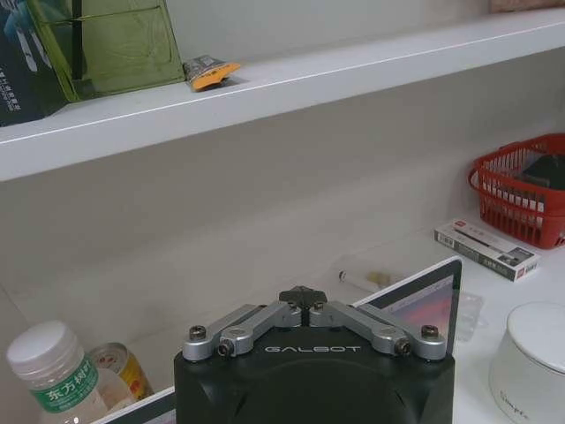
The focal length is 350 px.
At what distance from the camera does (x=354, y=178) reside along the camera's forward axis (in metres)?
0.546

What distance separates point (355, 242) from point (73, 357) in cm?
44.8

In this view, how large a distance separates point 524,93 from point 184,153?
605 millimetres

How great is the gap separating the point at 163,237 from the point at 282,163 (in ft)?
0.619

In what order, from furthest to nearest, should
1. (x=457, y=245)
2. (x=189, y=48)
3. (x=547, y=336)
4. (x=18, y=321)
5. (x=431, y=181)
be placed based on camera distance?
(x=431, y=181), (x=457, y=245), (x=18, y=321), (x=189, y=48), (x=547, y=336)

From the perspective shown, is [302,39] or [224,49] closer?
[224,49]

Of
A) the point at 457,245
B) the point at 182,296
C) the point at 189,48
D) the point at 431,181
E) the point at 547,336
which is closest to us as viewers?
the point at 547,336

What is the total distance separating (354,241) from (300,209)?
130 millimetres

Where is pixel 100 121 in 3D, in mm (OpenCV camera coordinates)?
(-91, -47, 171)

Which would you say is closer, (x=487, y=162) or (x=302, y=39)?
(x=302, y=39)

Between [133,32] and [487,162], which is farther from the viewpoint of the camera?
[487,162]

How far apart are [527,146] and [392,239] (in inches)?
12.64

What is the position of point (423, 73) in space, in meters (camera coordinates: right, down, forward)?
(0.094, -0.096, 0.233)

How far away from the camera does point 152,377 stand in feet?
1.479

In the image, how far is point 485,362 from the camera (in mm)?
401

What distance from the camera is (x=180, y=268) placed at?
492 millimetres

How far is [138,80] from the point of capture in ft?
0.881

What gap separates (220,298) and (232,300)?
2.2 cm

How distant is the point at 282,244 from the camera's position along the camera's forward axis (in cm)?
54.2

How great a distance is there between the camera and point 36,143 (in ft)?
0.540

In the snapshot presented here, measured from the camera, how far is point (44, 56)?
235 mm

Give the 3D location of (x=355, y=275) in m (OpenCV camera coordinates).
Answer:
(0.115, 0.093, 0.556)

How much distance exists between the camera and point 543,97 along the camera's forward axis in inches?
25.31
